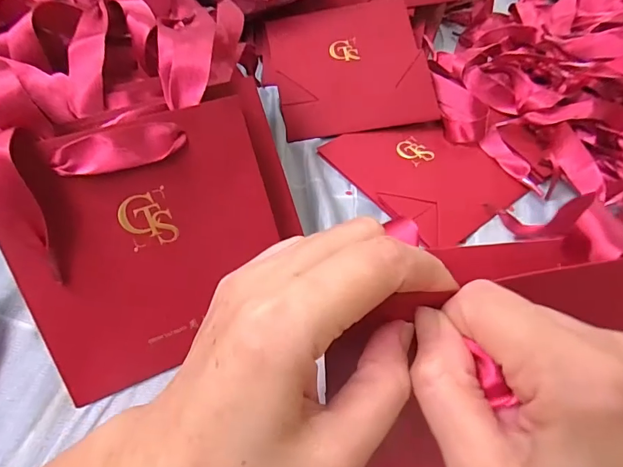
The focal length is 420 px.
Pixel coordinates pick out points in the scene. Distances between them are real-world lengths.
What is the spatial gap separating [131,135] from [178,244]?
0.06 m

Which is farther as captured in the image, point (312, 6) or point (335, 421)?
point (312, 6)

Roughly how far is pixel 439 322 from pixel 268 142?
0.548 ft

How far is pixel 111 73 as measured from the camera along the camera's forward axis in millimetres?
259

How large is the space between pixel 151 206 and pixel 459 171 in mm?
254

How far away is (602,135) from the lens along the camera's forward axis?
1.195 feet

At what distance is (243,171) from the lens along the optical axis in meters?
0.25

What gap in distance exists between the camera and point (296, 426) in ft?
0.39

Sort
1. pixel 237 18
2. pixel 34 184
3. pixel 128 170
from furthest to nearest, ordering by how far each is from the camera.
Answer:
pixel 237 18 → pixel 128 170 → pixel 34 184

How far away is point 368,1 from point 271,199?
0.29 m

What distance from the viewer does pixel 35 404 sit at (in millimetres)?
231

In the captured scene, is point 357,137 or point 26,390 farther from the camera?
point 357,137

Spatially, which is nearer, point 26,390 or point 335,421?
point 335,421

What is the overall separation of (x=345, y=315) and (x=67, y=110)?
0.21 metres

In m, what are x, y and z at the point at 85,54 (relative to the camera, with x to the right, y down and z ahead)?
(-0.134, -0.106, 0.251)

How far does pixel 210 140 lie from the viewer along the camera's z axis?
0.787 feet

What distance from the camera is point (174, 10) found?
0.974ft

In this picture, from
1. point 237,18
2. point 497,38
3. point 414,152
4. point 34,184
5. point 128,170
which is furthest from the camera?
point 497,38

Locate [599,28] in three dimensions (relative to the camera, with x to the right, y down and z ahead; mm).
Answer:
(266, -189, 402)

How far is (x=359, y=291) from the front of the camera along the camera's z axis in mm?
119

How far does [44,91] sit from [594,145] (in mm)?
409

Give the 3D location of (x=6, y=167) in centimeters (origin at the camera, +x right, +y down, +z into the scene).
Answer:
(-13.7, -3.0, 18.8)

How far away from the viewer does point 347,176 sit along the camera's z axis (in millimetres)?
354
